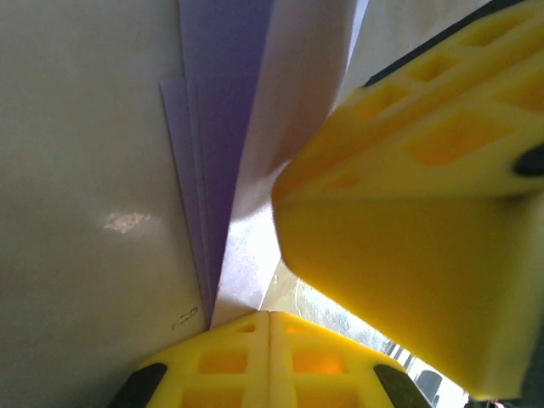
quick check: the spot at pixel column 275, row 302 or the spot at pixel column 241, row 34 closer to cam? The closer one is the spot at pixel column 241, row 34.
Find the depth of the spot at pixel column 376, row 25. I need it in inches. Its depth is about 4.2 inches.
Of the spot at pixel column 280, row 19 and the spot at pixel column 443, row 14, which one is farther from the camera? It's the spot at pixel column 443, row 14.
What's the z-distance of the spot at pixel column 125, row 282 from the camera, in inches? Estimated at 2.4 inches.
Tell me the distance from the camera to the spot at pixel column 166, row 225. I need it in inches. It's roughly 2.6 inches from the lens.
